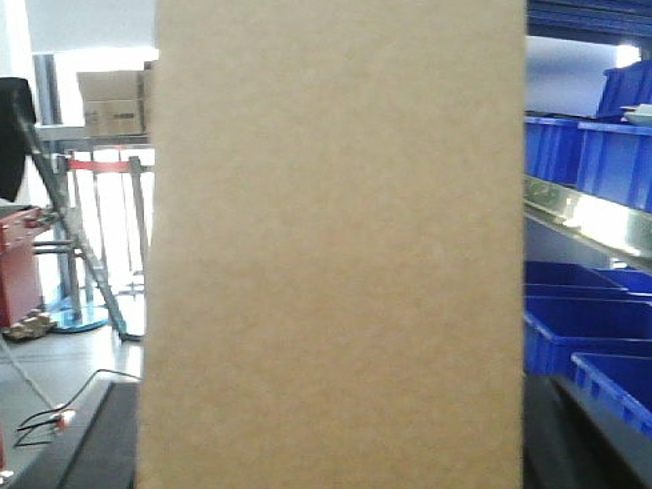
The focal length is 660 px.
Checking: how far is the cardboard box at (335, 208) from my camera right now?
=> approximately 8.0 centimetres
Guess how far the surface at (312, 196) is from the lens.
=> approximately 8.0 centimetres
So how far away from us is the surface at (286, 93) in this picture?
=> approximately 8.0 centimetres
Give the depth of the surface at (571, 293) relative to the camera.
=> approximately 218.1 centimetres
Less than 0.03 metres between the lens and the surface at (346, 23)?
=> no
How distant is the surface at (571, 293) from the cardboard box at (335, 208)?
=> approximately 225.6 centimetres
